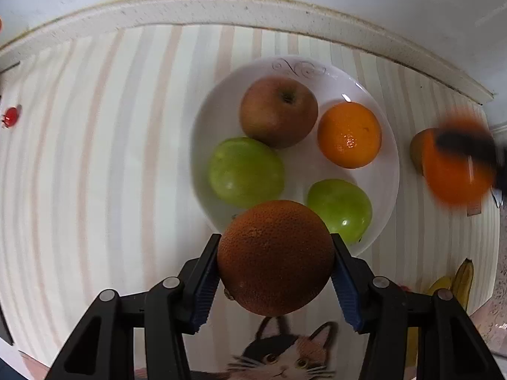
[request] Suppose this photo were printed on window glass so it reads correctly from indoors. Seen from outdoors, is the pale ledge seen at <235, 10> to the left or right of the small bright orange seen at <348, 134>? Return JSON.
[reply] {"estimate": "right"}
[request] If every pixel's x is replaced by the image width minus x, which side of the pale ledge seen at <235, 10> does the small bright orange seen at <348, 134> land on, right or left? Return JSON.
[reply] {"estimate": "left"}
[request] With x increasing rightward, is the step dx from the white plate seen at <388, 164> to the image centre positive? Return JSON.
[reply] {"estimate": "no"}
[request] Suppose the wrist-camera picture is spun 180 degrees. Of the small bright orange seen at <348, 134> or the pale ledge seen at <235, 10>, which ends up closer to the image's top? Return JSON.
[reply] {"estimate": "the small bright orange"}
